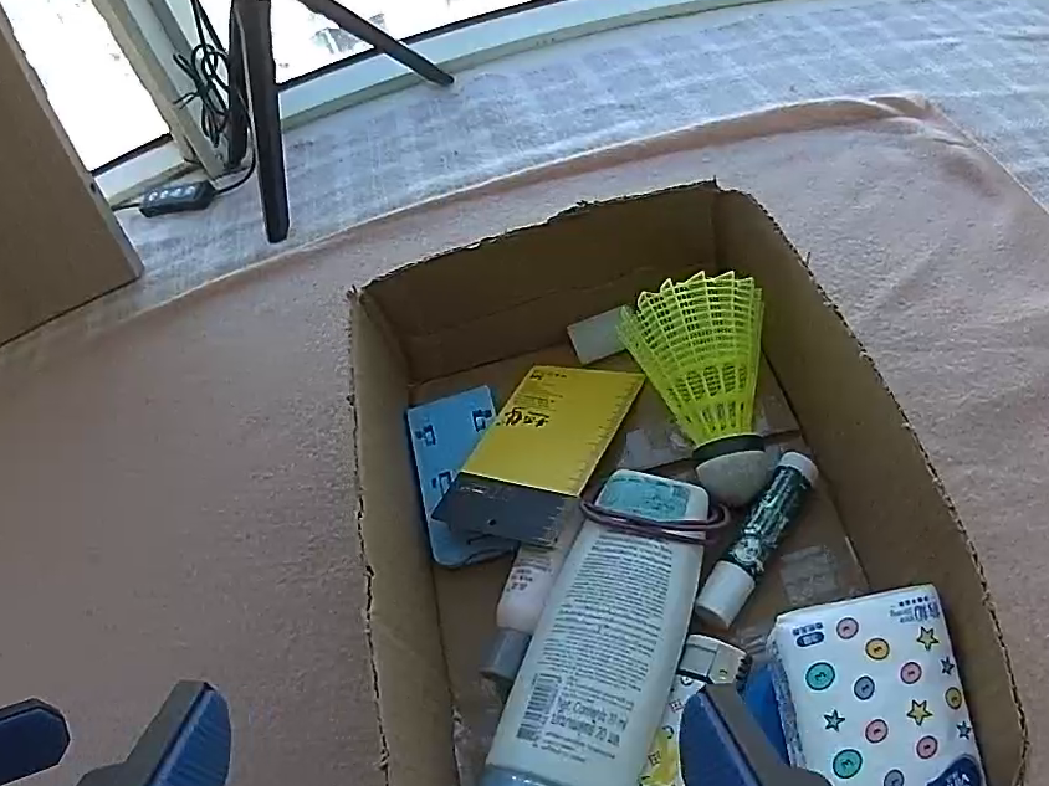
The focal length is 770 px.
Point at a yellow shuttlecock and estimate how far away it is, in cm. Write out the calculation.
Pixel: (692, 334)
Endpoints: (688, 279), (699, 481)
Apparent size = √((699 - 688)² + (481 - 279)²) = 202 px
Physical size ≈ 7.3 cm
Depth = focal length × physical size / apparent size = 770 × 7.3 / 202 = 27.8 cm
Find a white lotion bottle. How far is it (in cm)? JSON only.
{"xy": [588, 698], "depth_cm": 21.9}
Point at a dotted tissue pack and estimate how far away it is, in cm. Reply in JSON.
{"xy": [871, 693], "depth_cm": 18.1}
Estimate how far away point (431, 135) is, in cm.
48.9
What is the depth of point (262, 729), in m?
0.29
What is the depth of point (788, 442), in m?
0.28
